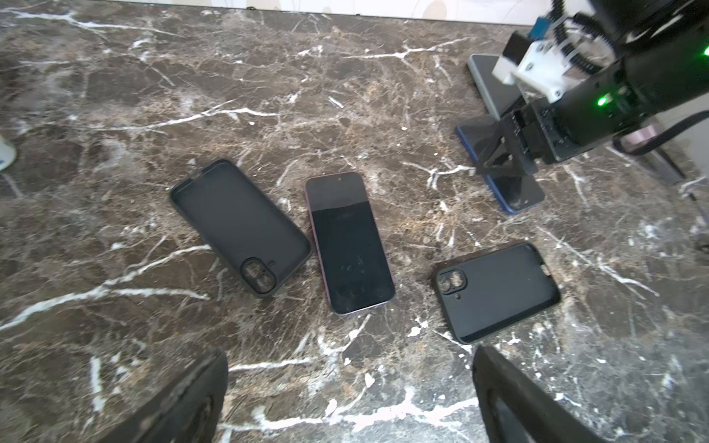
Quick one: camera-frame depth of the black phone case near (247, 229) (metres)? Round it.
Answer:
Around 0.26 m.
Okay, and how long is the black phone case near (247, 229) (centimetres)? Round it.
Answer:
Around 14 cm.
